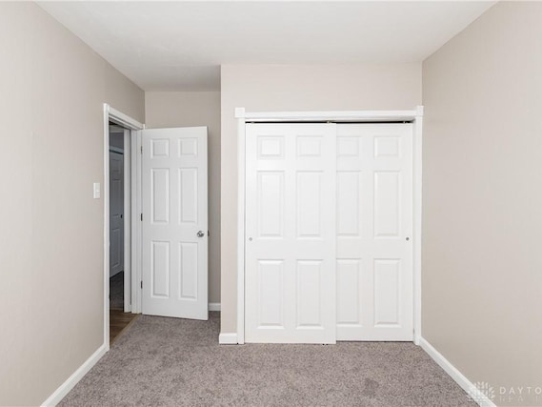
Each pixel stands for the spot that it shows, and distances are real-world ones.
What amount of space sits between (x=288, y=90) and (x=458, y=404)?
8.64 feet

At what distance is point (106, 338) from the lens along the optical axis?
9.38ft

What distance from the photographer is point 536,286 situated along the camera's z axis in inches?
69.3

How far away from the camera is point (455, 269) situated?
2.48 meters

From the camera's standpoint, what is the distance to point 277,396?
2.25m

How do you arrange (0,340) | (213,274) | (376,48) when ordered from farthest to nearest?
(213,274) > (376,48) > (0,340)

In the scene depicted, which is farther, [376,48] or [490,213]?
[376,48]

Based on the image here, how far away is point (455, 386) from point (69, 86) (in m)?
3.37

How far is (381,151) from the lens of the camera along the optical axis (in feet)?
10.1

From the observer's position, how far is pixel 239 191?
3025 mm

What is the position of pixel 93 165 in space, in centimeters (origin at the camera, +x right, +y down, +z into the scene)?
(-138, -30, 266)

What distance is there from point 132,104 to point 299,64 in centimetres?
175

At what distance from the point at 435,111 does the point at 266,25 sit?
151cm

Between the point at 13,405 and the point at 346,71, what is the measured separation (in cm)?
326

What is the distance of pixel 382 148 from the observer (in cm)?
307

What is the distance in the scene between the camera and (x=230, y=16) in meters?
2.18

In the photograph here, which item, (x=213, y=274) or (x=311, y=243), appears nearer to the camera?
(x=311, y=243)

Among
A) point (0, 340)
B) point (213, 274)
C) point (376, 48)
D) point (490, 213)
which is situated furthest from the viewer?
point (213, 274)

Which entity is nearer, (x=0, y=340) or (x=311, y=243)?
(x=0, y=340)

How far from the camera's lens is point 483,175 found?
7.12 ft

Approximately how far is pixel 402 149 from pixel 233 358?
229cm

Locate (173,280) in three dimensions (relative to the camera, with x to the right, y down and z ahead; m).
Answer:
(-1.04, 0.83, 3.66)

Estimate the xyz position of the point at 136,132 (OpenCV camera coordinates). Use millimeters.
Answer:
(-1452, -773, 3693)
